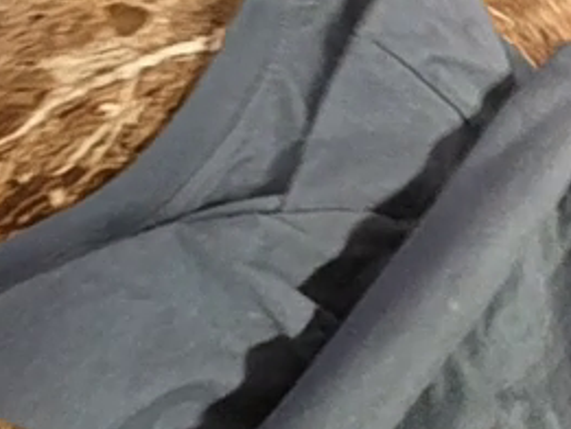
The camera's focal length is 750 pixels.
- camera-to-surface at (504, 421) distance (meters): 0.247
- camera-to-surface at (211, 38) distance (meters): 0.291
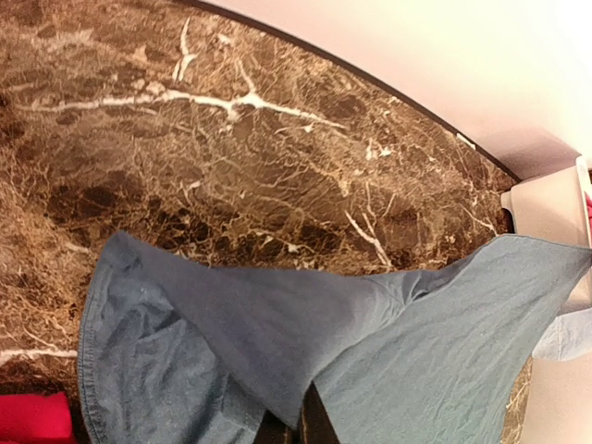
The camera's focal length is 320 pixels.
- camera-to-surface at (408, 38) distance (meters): 0.300
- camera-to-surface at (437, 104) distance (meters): 0.417
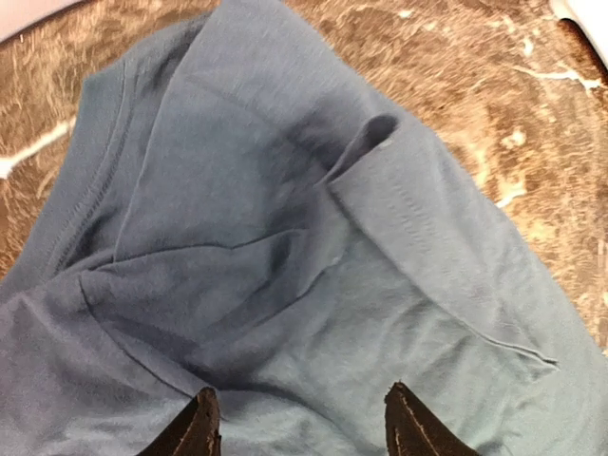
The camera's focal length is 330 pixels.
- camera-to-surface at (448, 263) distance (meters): 0.140
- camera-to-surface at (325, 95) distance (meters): 0.133
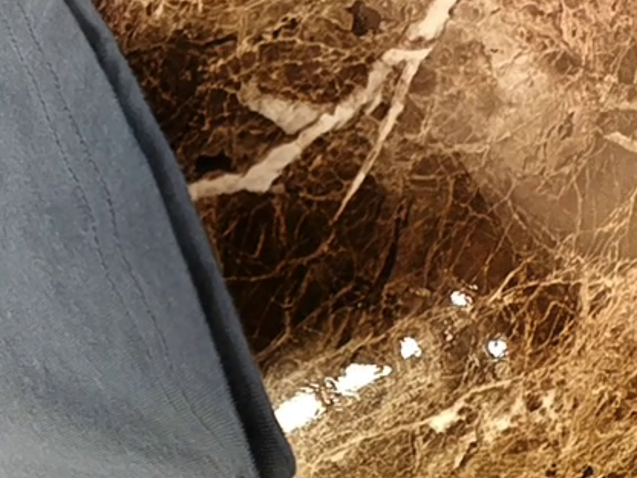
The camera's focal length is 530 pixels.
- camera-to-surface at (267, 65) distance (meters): 0.121
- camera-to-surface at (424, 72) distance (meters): 0.122
